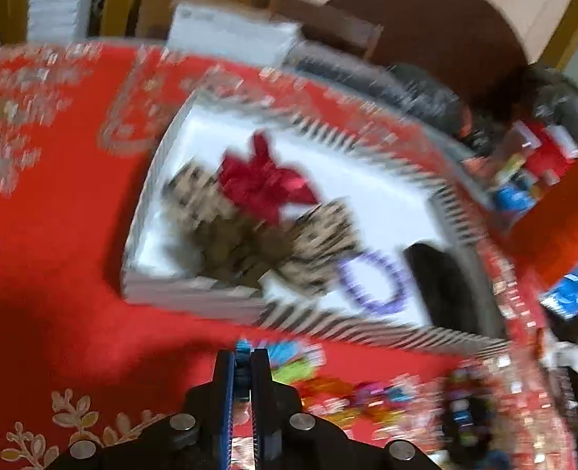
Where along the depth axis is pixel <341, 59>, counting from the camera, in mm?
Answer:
767 mm
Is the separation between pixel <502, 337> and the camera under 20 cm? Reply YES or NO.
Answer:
NO
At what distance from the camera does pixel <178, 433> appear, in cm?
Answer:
6.5 cm
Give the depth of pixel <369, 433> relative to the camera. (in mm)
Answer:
171 mm
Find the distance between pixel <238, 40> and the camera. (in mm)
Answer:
587 mm
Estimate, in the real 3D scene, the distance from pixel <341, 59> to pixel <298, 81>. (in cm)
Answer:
32.0 cm
